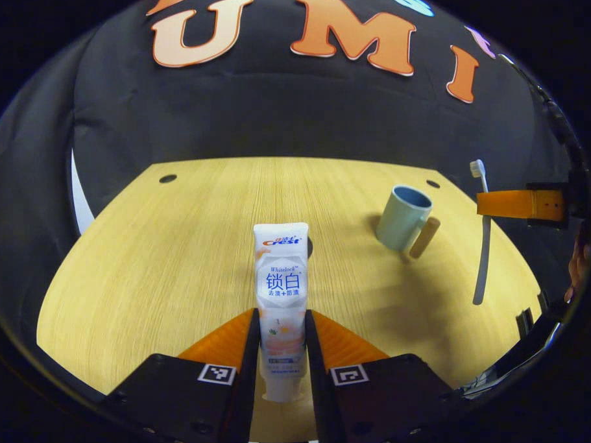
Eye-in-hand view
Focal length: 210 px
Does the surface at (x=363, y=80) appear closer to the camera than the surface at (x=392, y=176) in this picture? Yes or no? yes
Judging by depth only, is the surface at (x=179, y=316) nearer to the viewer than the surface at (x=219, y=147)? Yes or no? yes
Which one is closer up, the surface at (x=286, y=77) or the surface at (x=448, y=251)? surface at (x=448, y=251)
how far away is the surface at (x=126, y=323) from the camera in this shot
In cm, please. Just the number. 19.0
